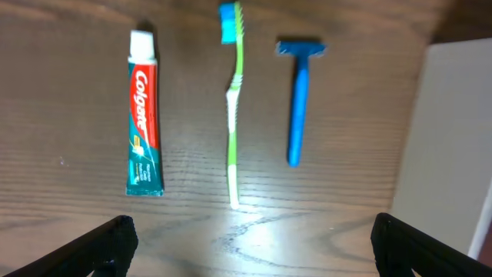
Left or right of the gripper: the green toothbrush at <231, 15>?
left
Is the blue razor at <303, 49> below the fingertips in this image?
no
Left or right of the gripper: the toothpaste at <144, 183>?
left
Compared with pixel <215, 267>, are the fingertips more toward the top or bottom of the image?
top
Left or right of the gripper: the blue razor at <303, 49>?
right
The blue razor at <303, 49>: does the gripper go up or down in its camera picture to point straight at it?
up
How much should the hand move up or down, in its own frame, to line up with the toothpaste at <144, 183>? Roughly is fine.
down: 7 centimeters
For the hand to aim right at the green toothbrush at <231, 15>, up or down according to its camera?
up
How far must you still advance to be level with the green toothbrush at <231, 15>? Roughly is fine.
15 centimeters
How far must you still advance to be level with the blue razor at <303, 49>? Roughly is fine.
15 centimeters
